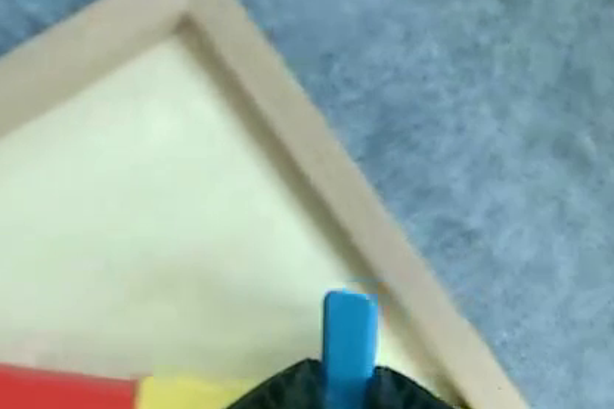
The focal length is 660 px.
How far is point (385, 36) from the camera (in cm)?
15.0
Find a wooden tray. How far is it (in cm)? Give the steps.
Position in the image: (132, 200)
Opposite edges: (197, 373), (252, 24)
Span in pixels = sqrt((252 - 197)^2 + (373 - 24)^2) = 353 px
Real span: about 7.1 cm
Distance from the camera = focal length * real span / span in pixels = 660 * 7.1 / 353 = 13.3 cm
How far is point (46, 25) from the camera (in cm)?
13.2
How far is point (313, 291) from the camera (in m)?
0.142
